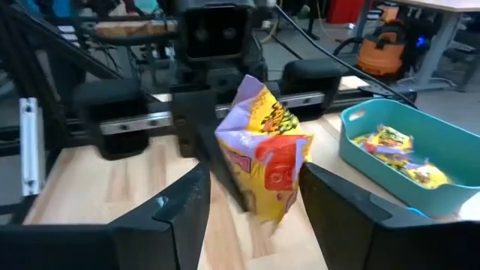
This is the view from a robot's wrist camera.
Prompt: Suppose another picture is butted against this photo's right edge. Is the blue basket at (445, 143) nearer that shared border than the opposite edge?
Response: yes

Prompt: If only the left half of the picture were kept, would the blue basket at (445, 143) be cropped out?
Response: yes

